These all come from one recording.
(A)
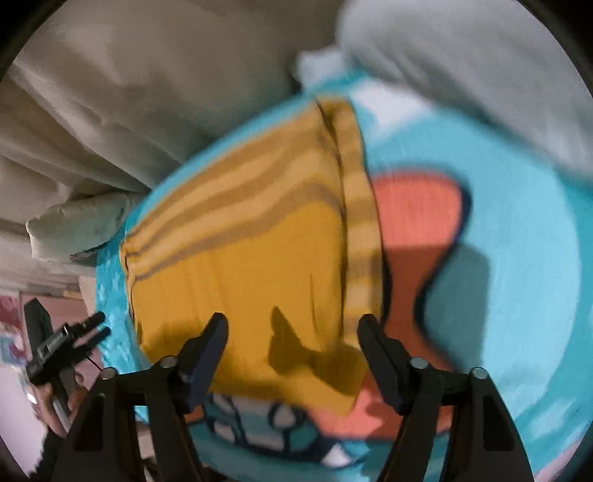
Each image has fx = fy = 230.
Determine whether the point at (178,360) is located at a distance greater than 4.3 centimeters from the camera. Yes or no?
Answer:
Yes
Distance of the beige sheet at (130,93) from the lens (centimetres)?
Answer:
18.2 centimeters
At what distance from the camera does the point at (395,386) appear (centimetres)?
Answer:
6.3 centimeters
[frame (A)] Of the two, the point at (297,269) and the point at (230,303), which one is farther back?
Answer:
The point at (230,303)
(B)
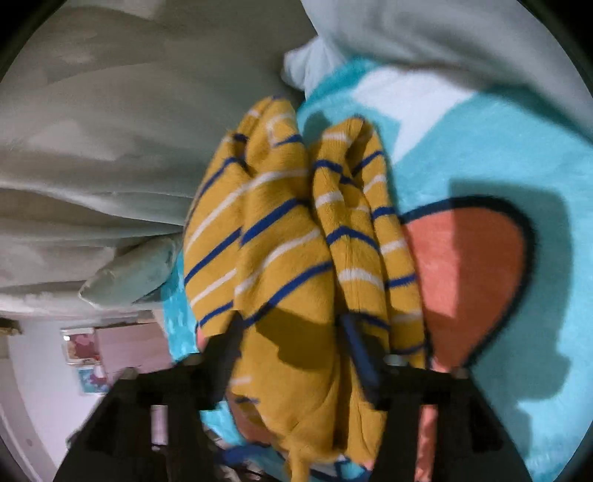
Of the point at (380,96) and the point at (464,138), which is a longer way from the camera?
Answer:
The point at (380,96)
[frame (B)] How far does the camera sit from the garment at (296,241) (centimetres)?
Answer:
11.6 centimeters
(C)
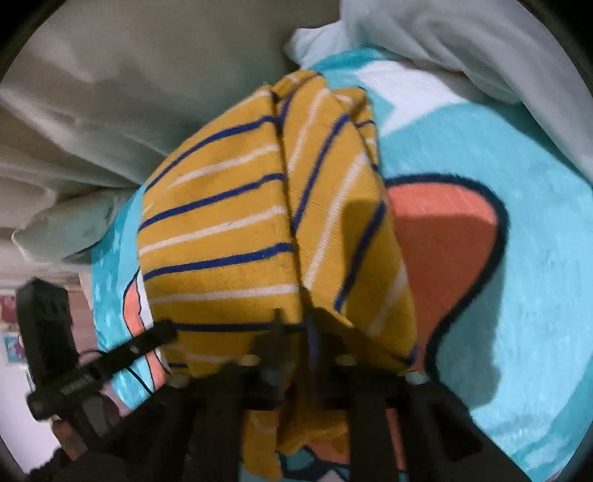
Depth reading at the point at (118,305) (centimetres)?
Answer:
36.7 centimeters
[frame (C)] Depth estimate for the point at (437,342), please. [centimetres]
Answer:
11.4 centimeters
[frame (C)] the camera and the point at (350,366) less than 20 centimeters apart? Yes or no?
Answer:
Yes
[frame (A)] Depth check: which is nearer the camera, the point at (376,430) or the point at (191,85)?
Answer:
The point at (376,430)
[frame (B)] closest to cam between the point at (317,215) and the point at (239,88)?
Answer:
The point at (317,215)
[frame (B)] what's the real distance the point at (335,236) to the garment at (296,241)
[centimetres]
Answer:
2.0 centimeters
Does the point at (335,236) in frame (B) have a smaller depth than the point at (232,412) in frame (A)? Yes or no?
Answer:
Yes
